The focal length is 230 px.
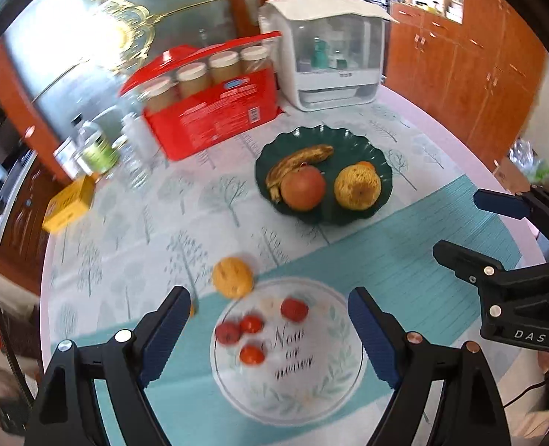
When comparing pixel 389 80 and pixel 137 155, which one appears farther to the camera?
pixel 389 80

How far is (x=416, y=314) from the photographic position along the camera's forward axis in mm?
250

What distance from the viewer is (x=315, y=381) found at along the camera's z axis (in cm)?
22.5

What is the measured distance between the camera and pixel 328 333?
25.7cm

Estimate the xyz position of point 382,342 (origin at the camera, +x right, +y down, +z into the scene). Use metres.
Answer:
(0.042, 0.046, 0.073)

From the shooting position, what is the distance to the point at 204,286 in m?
0.31

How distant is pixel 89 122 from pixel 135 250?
1.187ft

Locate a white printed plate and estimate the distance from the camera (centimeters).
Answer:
[316, 397], 21.3 centimeters

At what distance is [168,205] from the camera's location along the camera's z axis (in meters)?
0.40

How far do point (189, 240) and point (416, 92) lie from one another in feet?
7.06

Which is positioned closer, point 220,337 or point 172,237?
point 220,337

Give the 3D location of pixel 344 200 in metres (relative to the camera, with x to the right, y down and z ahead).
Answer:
(0.099, -0.032, 0.313)

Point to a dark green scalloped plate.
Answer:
(378, 152)

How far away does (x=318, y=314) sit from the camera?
10.72 inches

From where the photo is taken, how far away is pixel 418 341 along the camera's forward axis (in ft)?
0.21

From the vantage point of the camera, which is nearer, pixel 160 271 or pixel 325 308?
pixel 325 308

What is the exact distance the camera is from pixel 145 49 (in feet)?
1.24

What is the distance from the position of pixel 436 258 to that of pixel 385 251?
189mm

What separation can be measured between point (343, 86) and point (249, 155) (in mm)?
277
